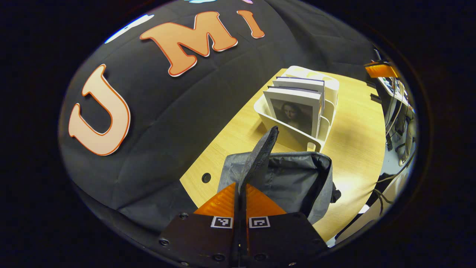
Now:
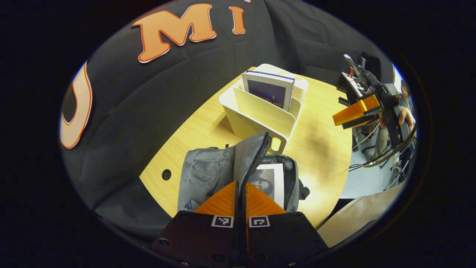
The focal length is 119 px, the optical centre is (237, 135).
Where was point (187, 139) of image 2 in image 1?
[226, 144]
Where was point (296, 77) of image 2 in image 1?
[325, 78]
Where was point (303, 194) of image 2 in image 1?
[335, 197]
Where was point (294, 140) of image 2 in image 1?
[330, 144]
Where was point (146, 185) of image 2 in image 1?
[185, 188]
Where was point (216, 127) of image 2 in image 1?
[254, 133]
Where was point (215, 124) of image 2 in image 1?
[252, 130]
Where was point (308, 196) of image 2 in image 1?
[339, 199]
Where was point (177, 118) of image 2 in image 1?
[216, 125]
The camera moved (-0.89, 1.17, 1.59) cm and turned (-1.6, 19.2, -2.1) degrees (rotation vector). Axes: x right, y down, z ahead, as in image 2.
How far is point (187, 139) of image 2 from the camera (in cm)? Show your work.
Match in image 1: (226, 144)
Lens distortion: small
Corrected for the turn = (226, 144) rotated by (1.6, -19.2, 2.1) degrees = (183, 140)
Disparity in x = 183 - 187 = -4 px, too small to triangulate
Estimated depth ≈ 50.3 cm
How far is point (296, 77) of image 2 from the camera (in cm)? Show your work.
Match in image 1: (325, 78)
Lens distortion: too large to triangulate
Estimated depth ≈ 44.9 cm
